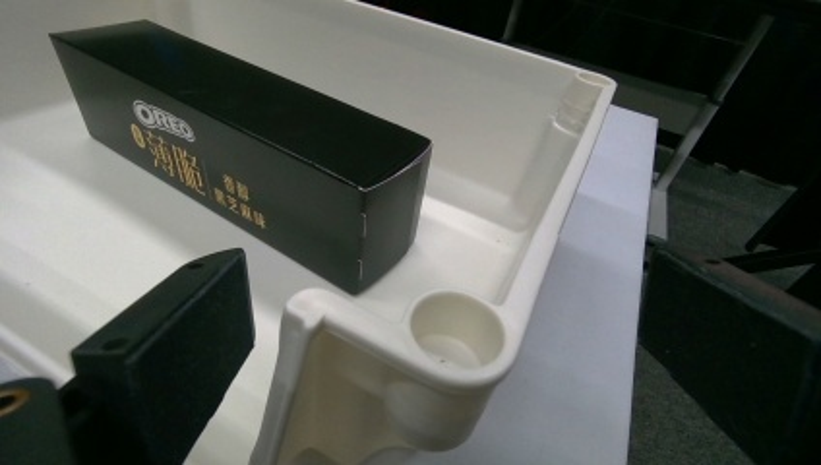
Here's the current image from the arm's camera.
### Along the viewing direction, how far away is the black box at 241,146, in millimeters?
161mm.

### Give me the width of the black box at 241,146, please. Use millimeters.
69mm.

